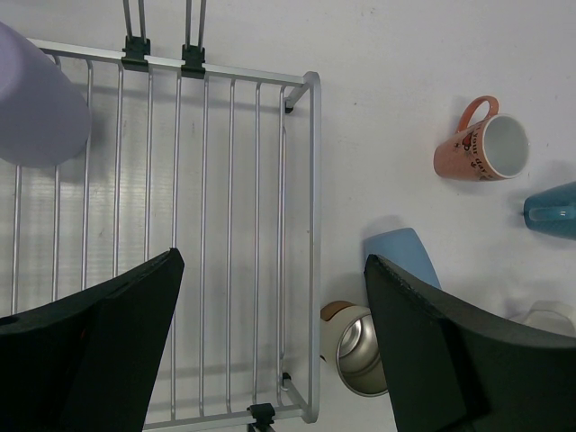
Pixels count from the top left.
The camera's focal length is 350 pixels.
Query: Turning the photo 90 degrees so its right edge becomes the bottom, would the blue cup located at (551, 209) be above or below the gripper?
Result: Below.
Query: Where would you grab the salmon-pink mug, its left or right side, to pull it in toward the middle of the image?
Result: Left.
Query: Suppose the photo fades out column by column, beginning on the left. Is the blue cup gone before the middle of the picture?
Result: No.
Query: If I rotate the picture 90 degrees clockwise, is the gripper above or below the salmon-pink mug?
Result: Above.
